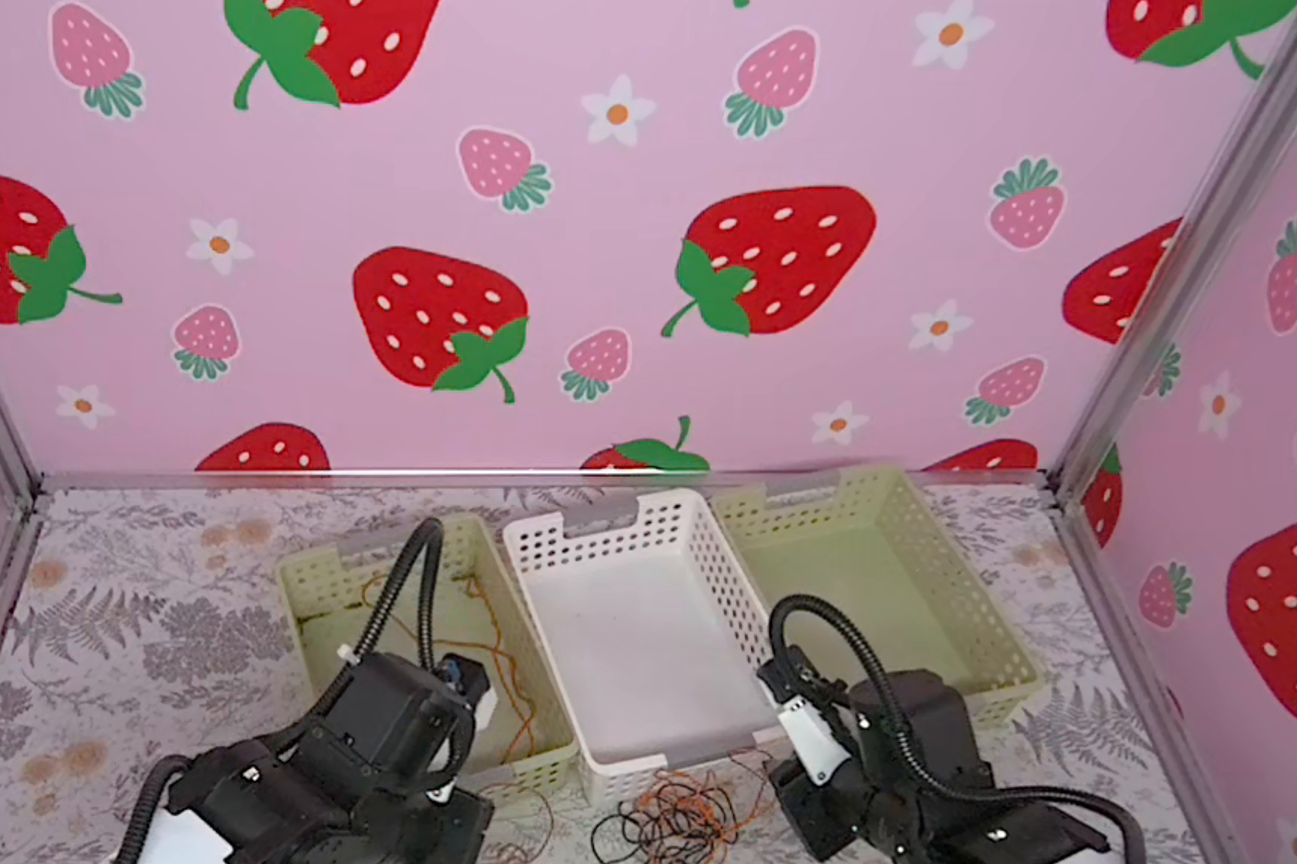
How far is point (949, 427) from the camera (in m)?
1.230
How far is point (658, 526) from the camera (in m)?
1.133
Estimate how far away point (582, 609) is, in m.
1.119
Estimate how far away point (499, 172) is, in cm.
99.6
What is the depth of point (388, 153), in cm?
97.7
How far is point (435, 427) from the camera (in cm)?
121.3
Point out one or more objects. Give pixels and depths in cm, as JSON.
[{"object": "white perforated basket", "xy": [656, 661], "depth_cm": 114.0}]
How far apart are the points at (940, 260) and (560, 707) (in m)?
0.580
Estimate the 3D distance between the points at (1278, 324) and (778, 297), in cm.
42.5
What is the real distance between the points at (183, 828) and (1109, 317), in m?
1.050
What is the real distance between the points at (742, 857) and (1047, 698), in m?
0.355
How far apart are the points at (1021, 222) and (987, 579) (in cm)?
35.6
